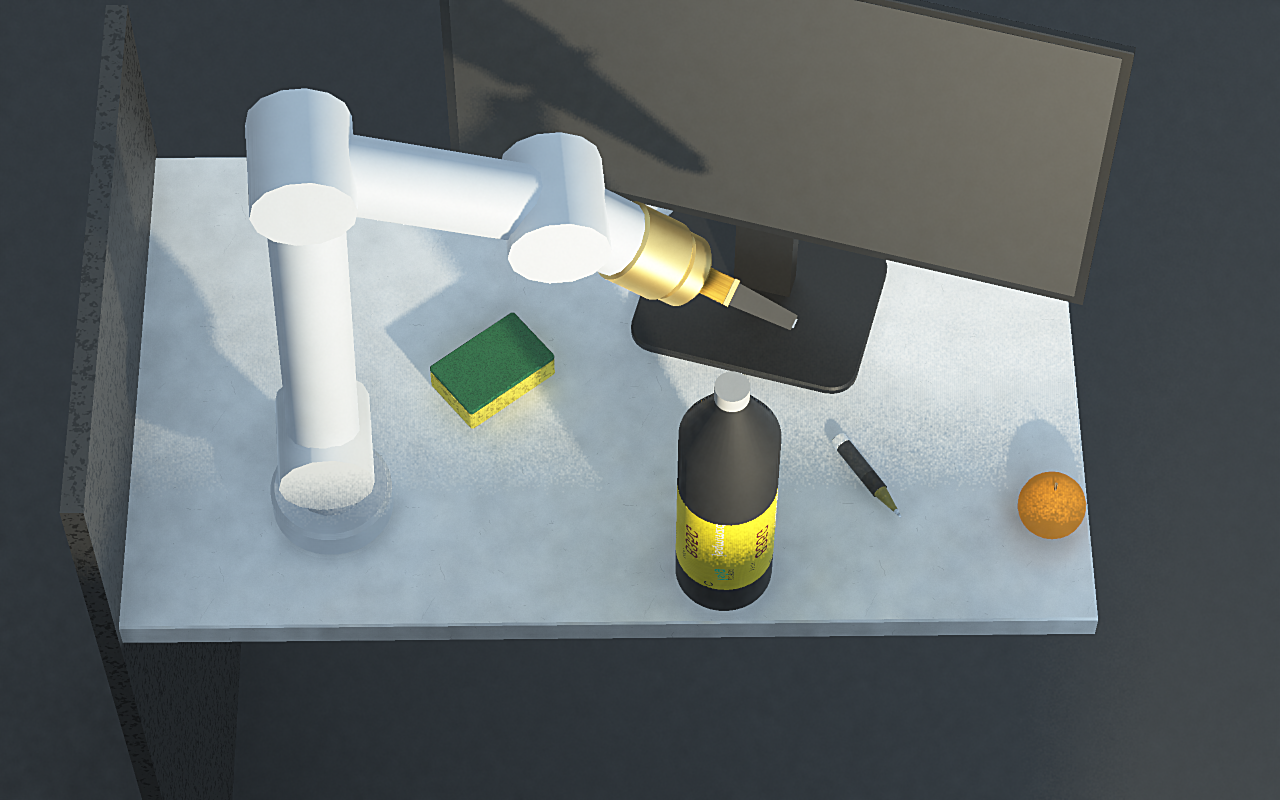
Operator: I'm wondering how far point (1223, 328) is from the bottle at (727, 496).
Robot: 1.56 m
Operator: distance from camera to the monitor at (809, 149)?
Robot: 2.99 m
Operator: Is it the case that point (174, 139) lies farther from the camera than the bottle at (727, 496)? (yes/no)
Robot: Yes
